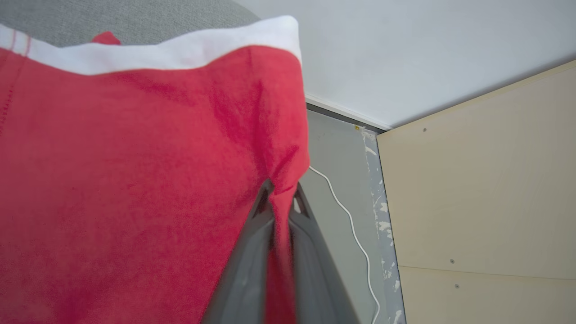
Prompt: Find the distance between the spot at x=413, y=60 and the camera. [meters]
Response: The spot at x=413, y=60 sits about 0.544 m away.

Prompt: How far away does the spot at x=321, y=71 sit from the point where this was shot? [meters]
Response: 0.582 m from the camera.

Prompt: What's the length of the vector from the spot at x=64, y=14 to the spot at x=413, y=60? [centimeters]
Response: My estimate is 64.9 cm.

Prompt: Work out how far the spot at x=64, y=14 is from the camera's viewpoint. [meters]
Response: 0.166 m or so.

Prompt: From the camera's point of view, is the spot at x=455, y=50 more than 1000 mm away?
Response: nope

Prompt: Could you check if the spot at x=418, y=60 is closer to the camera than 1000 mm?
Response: yep

